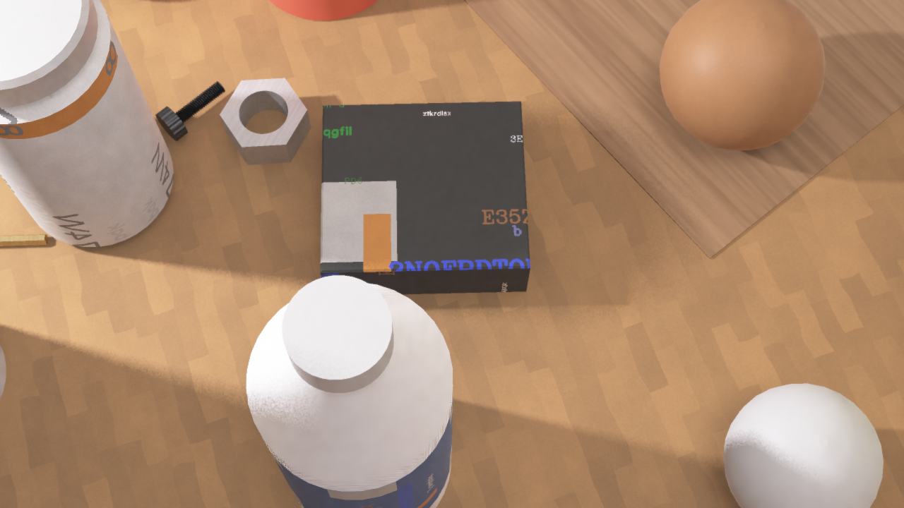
Q1. which is deeper the ball at (802, 451) or the nut at (258, 101)
Options: the nut | the ball
A1. the nut

Q2. Depth of point (120, 125) from the viewer?
Options: 0.452 metres | 0.297 metres
A2. 0.452 metres

Q3. Which object has the greater depth, point (25, 66) or point (111, 449)?
Options: point (25, 66) | point (111, 449)
A3. point (111, 449)

Q4. Quick sanity check: the box at (426, 197) more than 0.8 metres out from the camera?
Options: No | Yes
A4. No

Q5. What is the distance between the camera and point (748, 498)?
Options: 0.055 metres | 0.111 metres | 0.445 metres | 0.222 metres
A5. 0.445 metres

Q6. Estimate the real-world distance between the nut at (258, 101) and the ball at (802, 451).
Options: 0.267 metres | 0.030 metres | 0.062 metres | 0.128 metres
A6. 0.267 metres

Q7. Using depth, how far is point (120, 125) from the box at (426, 197)?
Options: 0.012 metres | 0.057 metres | 0.122 metres | 0.027 metres
A7. 0.122 metres

